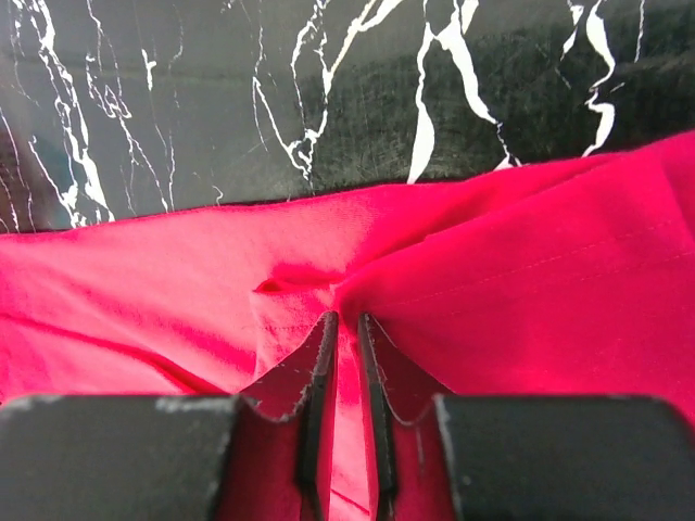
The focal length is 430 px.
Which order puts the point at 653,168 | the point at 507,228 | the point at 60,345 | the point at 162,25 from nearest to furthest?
the point at 653,168 → the point at 507,228 → the point at 162,25 → the point at 60,345

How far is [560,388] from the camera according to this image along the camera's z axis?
124 millimetres

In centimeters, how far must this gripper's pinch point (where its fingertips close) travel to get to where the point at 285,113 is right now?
7.7

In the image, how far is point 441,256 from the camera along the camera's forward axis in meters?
0.127

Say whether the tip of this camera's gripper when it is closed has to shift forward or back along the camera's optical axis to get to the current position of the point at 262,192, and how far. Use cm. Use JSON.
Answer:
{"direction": "forward", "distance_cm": 1.9}

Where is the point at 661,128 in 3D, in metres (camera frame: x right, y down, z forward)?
(0.072, -0.032, 0.097)

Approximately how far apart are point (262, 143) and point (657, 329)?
139 millimetres

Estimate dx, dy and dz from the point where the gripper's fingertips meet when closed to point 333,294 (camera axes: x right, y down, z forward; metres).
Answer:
(-0.005, -0.009, 0.002)

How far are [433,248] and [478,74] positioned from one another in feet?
0.162

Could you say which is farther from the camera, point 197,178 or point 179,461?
point 197,178

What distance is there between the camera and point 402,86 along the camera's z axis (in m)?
0.127

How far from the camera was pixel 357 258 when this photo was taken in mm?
149

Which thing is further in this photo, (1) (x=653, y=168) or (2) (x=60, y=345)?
(2) (x=60, y=345)

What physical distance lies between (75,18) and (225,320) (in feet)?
0.527

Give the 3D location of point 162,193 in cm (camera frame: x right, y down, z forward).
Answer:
(-9.1, -3.4, 20.3)

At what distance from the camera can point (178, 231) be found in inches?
7.85

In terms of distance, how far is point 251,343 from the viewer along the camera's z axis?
7.74 inches

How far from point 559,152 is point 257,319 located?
0.410 ft

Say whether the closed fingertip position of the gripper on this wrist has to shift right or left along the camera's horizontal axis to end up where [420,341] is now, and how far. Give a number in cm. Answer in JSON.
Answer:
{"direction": "right", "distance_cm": 2.5}

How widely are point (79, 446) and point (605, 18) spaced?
0.407 ft

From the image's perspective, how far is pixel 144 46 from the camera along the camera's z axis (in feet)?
0.592

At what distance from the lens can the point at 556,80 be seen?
0.105m

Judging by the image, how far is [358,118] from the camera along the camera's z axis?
0.137 metres

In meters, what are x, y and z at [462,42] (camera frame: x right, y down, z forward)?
(0.030, -0.060, 0.114)

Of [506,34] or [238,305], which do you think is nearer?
[506,34]

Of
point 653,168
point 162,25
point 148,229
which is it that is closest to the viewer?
point 653,168

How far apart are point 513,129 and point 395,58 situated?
0.041 meters
